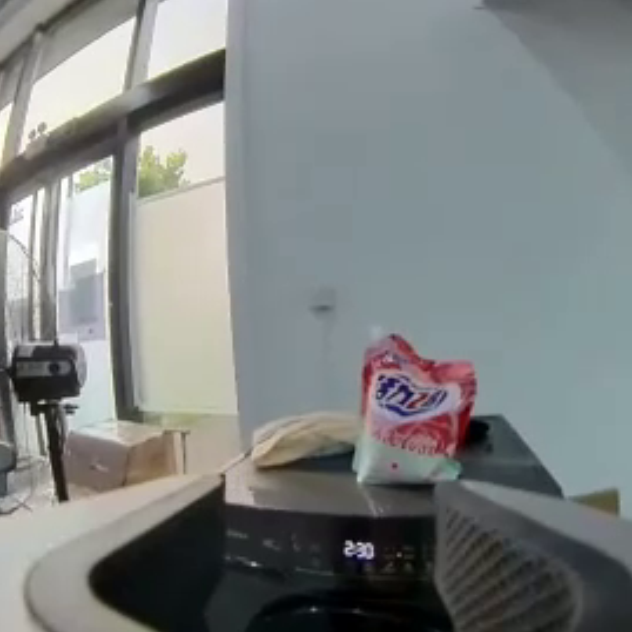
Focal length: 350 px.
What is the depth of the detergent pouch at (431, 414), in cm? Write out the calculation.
True span ~ 18.6 cm
Opposite edges: (361, 407), (469, 419)
Apparent span = sqrt((469 - 361)**2 + (419 - 407)**2) = 109 px
Depth = focal length * true span / apparent span = 350 * 18.6 / 109 = 59.7 cm
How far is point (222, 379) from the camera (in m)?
1.767
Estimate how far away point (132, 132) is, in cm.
204.3
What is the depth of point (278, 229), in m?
1.365
